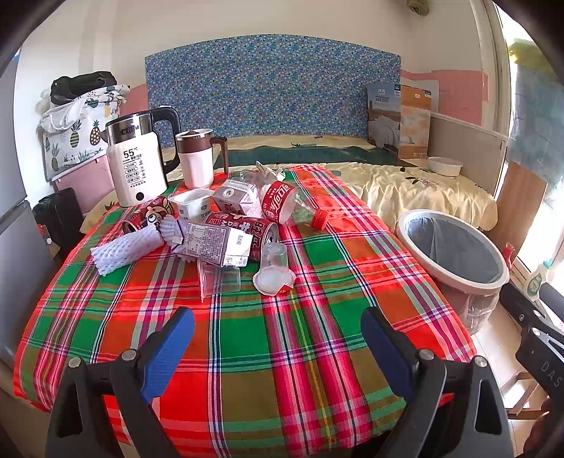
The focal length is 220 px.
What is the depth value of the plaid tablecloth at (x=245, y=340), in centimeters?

17.1

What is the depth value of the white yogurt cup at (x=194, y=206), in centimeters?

28.3

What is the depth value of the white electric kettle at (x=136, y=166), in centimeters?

40.2

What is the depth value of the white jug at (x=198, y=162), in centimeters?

45.6

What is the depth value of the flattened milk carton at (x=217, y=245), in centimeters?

19.2

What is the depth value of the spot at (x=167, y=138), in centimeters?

141.4

